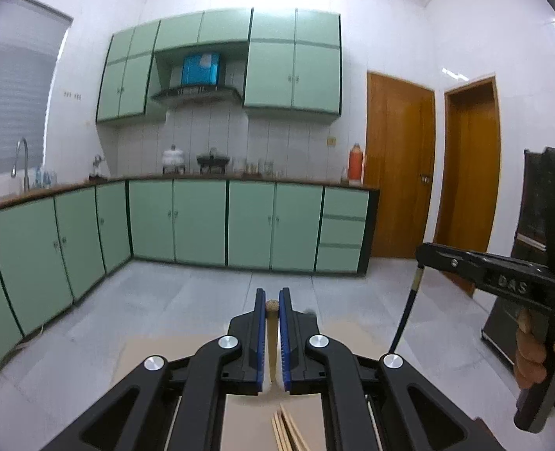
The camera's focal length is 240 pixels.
Out of the spot at pixel x=378, y=307 and the spot at pixel x=253, y=221, closest to the camera is the spot at pixel x=378, y=307.
The range from the camera to the spot at pixel x=142, y=172 is 7.5 feet.
As far as I can tell, the spot at pixel x=97, y=176 is 4.9 feet from the camera.
In camera coordinates, the spot at pixel x=119, y=113 has a depth of 5.7 feet.
